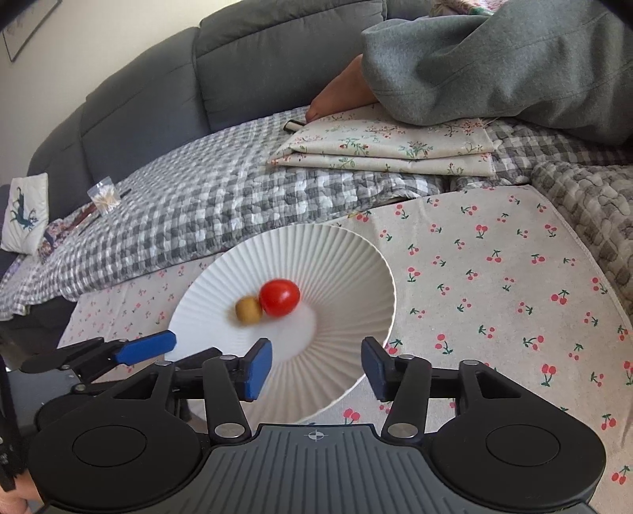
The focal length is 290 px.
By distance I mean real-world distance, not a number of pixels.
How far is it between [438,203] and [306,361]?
21.9cm

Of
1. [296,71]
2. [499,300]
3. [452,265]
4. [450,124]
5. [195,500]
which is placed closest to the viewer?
[195,500]

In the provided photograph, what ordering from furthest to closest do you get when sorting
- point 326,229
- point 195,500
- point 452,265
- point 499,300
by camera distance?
point 326,229 → point 452,265 → point 499,300 → point 195,500

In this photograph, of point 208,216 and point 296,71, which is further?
point 296,71

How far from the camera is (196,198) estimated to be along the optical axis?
1.404 feet

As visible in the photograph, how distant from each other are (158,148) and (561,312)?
1054 mm

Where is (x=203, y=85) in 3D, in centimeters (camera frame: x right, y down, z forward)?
(-35.2, -58.4, 73.3)

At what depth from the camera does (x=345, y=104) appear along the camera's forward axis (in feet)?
1.579

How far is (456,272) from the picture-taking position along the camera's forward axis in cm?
25.6

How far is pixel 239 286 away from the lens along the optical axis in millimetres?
307

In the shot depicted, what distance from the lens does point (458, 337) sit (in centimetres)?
21.5

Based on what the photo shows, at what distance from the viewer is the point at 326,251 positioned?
0.954 ft

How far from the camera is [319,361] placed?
0.741ft

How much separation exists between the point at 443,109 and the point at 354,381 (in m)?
0.371

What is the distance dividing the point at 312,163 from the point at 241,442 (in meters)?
0.373

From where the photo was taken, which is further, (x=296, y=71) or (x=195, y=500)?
(x=296, y=71)

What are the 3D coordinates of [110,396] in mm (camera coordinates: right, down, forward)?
(-56, 33, 60)

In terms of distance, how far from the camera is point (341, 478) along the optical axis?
0.044m

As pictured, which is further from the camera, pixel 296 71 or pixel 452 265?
pixel 296 71

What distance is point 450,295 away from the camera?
243 millimetres

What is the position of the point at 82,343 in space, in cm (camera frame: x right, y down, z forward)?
(-18.8, 5.6, 17.7)

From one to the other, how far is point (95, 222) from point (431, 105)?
775 mm

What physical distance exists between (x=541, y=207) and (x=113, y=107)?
125.0 cm
